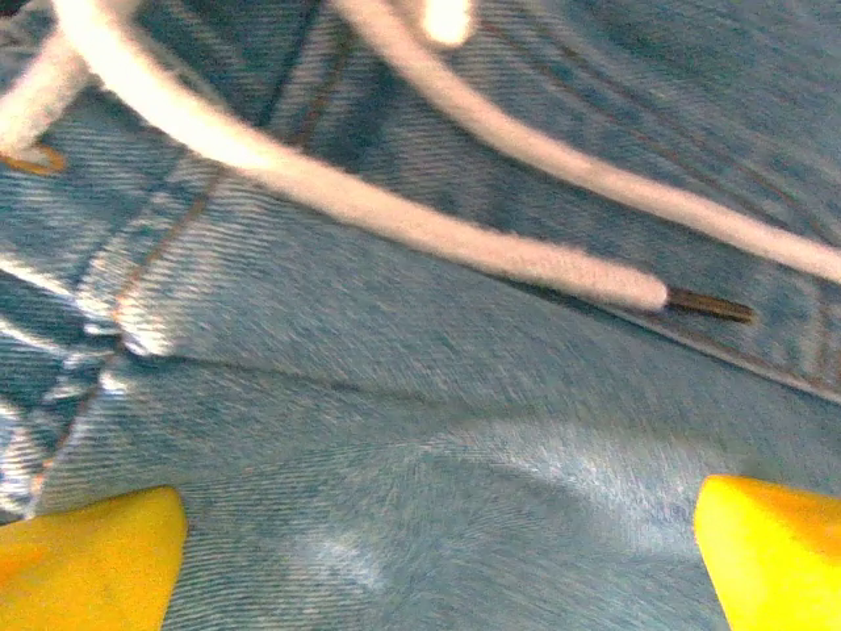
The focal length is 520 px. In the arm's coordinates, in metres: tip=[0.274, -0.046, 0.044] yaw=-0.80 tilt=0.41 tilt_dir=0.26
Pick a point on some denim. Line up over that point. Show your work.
Denim: at (401, 439)
Going straight down, the gripper lands at: (431, 503)
Offset right in the picture: about -0.006 m
Offset up in the picture: about 0.014 m
Picture right, in the arm's axes = (cos(yaw), sin(yaw)) = (cos(-0.80), sin(-0.80)) = (0.697, -0.717)
Picture up, in the arm's axes = (-sin(yaw), cos(yaw)) = (0.717, 0.697)
Move = offset right * picture right + offset up * picture up = -0.006 * (0.697, -0.717) + 0.014 * (0.717, 0.697) = (0.006, 0.014) m
Goal = tip + move = (0.274, -0.046) + (0.006, 0.014) = (0.280, -0.032) m
Length of the move = sqrt(0.006^2 + 0.014^2) = 0.015 m
Already lined up (within 0.02 m)? 0.015 < 0.02, so yes
